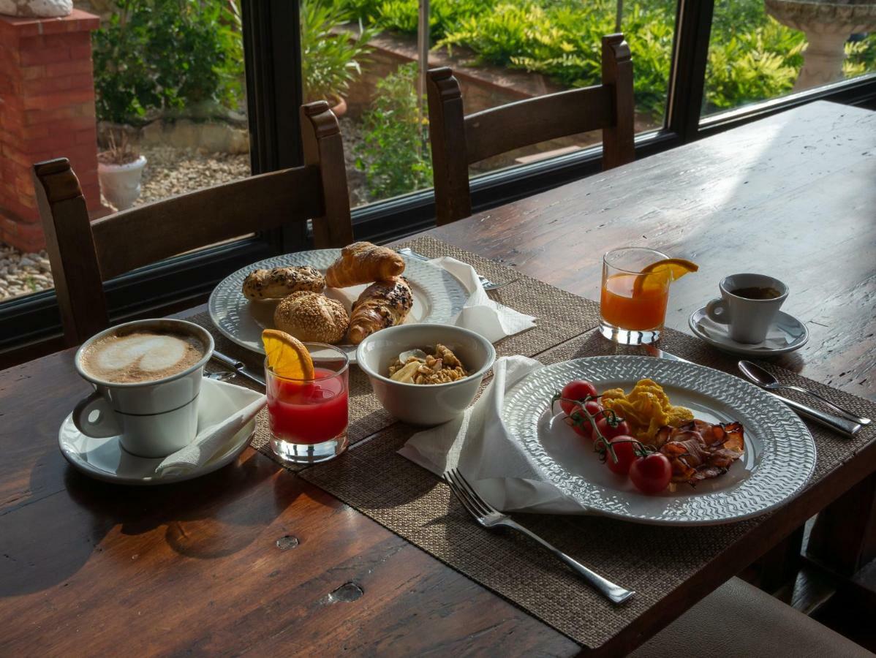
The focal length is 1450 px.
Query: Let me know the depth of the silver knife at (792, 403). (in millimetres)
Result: 1319
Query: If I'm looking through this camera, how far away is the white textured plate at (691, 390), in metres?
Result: 1.337
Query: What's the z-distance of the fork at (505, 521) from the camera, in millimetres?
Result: 1160
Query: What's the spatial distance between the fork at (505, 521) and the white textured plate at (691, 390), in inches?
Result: 10.7
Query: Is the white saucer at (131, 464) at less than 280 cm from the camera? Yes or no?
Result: Yes.
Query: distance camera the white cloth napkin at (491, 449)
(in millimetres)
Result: 1216
